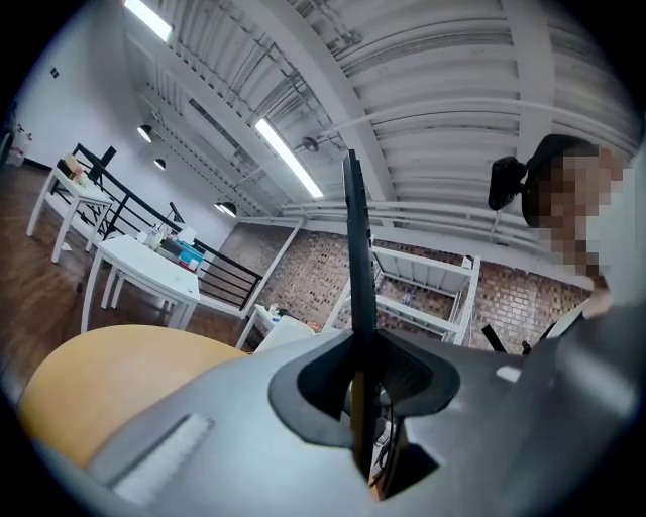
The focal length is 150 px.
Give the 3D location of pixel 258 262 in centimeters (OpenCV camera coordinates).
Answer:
(-182.2, 12.5, 390.2)

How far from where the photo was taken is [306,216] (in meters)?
3.548

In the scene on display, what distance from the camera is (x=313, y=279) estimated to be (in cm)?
261.7

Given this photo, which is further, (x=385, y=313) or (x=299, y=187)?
(x=299, y=187)

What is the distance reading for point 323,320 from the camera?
2.129m

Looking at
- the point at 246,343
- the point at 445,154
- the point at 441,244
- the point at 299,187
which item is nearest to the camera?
the point at 445,154

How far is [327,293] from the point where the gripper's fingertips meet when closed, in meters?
2.278

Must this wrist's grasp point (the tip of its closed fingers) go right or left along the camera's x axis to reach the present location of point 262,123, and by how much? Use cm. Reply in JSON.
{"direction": "left", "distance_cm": 69.1}

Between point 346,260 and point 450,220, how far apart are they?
156.2cm

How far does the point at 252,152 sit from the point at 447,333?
3739mm

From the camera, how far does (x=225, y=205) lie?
11.393ft

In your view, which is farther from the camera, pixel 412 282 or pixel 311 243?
pixel 311 243

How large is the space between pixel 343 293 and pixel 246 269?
2.404 metres

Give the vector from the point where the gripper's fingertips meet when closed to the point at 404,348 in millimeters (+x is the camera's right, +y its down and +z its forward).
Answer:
(44, 8, -23)

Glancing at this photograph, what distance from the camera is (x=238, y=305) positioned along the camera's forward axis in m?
2.995

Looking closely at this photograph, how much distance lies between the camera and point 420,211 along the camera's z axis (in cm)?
194.8

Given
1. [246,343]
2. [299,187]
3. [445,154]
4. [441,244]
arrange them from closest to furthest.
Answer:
[445,154]
[441,244]
[246,343]
[299,187]

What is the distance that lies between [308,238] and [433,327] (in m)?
2.692

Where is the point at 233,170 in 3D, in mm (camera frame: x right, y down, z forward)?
(-2504, -2349, 3419)

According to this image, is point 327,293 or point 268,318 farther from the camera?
point 327,293

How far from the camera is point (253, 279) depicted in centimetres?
334.2

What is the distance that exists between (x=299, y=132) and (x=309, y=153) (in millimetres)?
384

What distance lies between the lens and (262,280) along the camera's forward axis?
311.3 centimetres

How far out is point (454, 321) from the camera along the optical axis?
1238 mm

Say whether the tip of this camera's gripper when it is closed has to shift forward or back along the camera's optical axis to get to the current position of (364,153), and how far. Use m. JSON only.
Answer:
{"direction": "forward", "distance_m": 1.286}

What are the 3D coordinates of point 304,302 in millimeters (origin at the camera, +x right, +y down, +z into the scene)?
(-374, 747, 2463)

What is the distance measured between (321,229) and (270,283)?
1601mm
